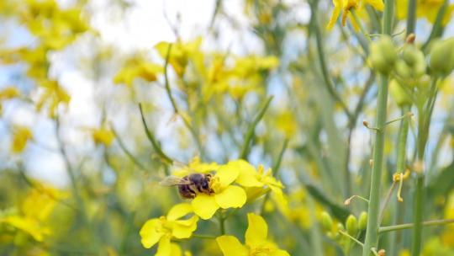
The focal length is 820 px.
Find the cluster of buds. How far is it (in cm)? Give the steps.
Position in the image: (347, 227)
Edges: (322, 226), (366, 224)
Size in pixels = sqrt((366 - 322)^2 + (226 - 224)^2) = 44 px
True size ≈ 1.2 cm
Distance from the camera = focal length * true size / size in pixels = 820 * 1.2 / 44 = 22.4 cm
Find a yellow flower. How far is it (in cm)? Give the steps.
Position in the image: (220, 194)
Edges: (199, 216), (239, 170)
Size in pixels = sqrt((239 - 199)^2 + (216 - 170)^2) = 61 px
True size ≈ 1.6 cm
Distance from the camera = focal length * true size / size in pixels = 820 * 1.6 / 61 = 21.5 cm
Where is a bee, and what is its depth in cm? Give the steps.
Position in the image: (190, 184)
Edges: (159, 183), (209, 185)
Size in pixels = sqrt((209 - 159)^2 + (185 - 183)^2) = 50 px
True size ≈ 1.4 cm
Distance from the camera = focal length * true size / size in pixels = 820 * 1.4 / 50 = 23.0 cm
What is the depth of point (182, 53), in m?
0.301
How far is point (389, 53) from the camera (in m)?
0.177
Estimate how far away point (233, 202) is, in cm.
22.0
